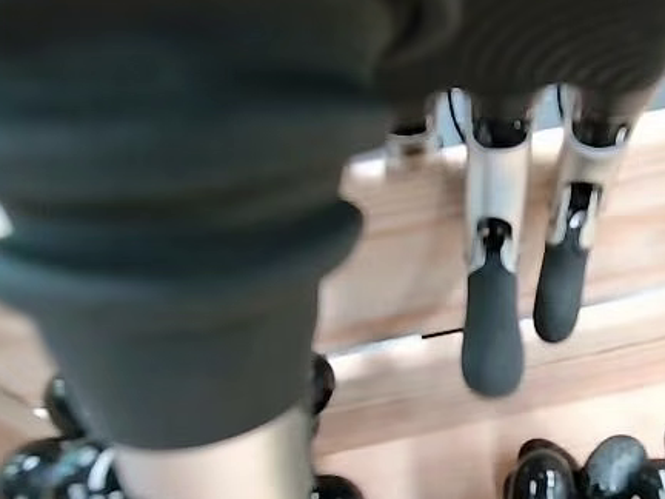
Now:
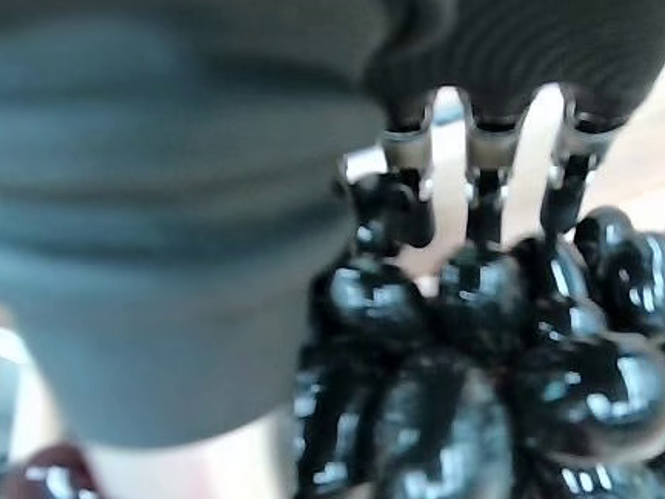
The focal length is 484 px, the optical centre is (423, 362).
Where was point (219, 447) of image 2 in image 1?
on the gripper
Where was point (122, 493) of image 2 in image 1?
on the gripper
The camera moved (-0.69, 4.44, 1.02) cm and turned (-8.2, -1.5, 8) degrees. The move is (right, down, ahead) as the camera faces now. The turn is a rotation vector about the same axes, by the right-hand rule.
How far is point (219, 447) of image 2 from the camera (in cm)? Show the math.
In image 1: it moves with the camera, so can't triangulate
Estimated depth ~ 6.5 cm
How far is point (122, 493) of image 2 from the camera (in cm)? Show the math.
In image 1: it moves with the camera, so can't triangulate
Estimated depth ~ 6.9 cm
